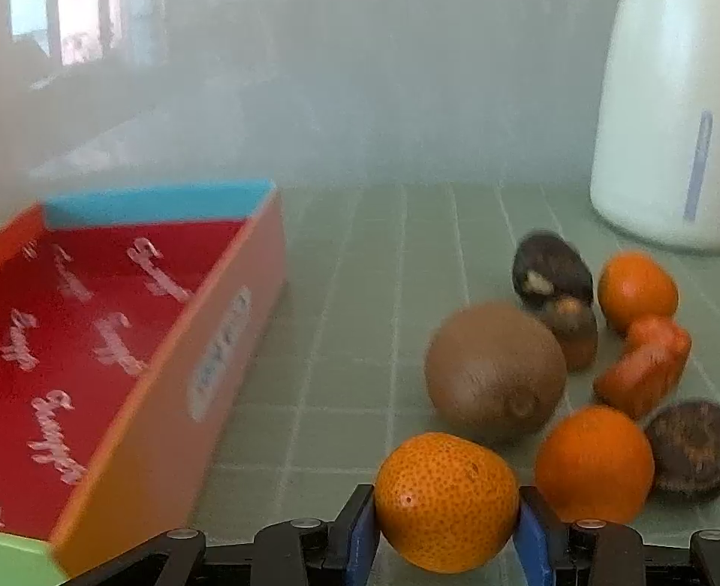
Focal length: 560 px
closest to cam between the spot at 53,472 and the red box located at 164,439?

It's the red box located at 164,439.

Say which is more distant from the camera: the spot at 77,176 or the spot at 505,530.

The spot at 77,176 is the farther one.

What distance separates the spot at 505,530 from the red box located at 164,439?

I get 4.2 inches.

